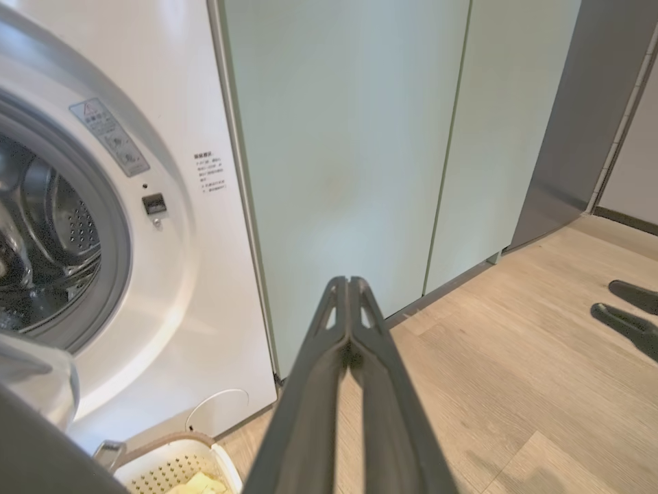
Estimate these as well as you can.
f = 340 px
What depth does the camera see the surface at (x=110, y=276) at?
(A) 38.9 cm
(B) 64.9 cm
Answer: A
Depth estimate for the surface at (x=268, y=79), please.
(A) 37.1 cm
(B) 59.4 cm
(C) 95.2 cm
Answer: A
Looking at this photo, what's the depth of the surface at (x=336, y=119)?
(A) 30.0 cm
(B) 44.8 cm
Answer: B
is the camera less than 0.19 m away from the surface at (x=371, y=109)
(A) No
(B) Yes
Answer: A
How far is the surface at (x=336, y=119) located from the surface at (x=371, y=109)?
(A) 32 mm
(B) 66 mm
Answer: B
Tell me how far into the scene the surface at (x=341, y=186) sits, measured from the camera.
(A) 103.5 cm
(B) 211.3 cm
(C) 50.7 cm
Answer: C
